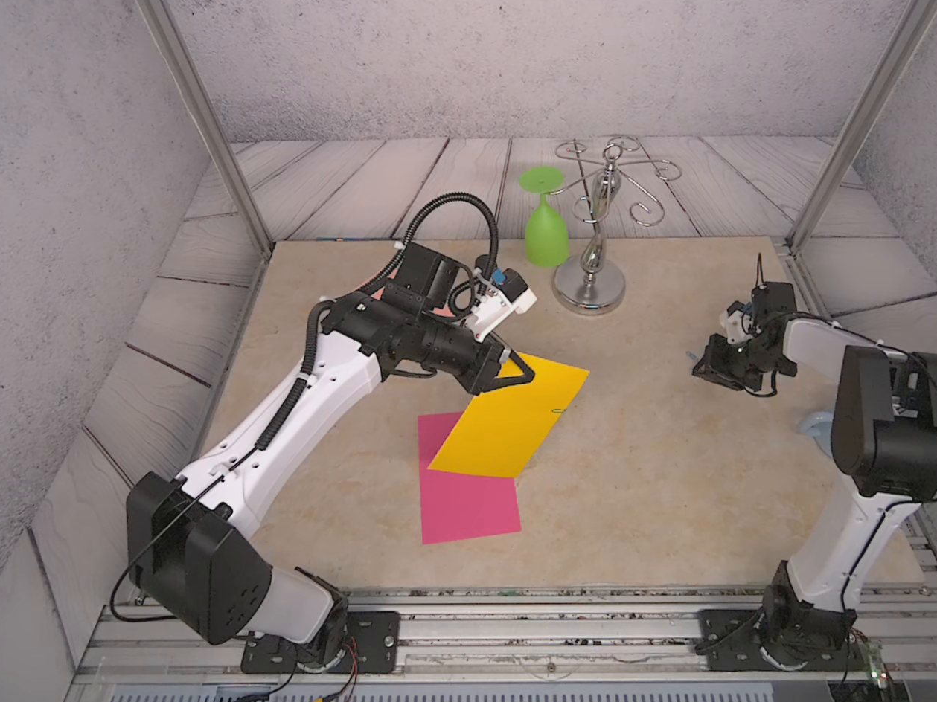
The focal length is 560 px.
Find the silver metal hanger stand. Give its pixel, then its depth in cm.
(621, 160), 92.5 cm
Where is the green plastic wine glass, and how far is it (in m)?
(546, 245), 1.016 m
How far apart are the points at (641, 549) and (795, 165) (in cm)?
80.0
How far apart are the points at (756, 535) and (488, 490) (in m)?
0.408
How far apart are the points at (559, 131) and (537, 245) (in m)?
0.233
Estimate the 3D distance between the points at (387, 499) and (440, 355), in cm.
37.1
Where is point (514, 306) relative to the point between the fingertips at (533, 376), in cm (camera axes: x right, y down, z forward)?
-2.5, -9.1, -5.1
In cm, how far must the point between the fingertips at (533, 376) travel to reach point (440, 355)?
14.5
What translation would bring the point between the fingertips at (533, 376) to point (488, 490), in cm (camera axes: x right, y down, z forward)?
-6.1, 20.8, 17.1
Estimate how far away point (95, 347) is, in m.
0.753
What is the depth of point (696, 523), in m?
0.851
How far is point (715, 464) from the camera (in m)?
0.910
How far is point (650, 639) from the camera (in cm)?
76.0
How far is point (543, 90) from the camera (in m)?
1.012
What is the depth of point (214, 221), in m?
1.082
